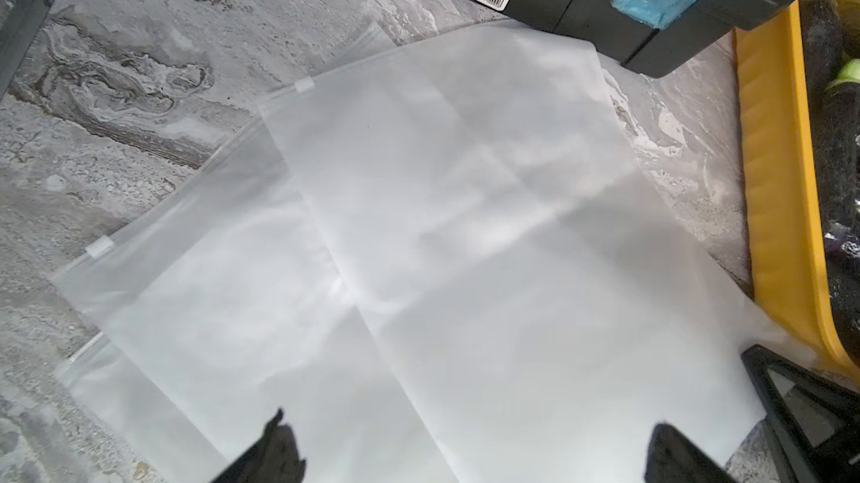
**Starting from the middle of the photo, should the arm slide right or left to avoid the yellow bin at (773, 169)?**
Left.

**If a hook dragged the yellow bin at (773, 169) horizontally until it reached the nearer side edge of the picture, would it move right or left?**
Right.

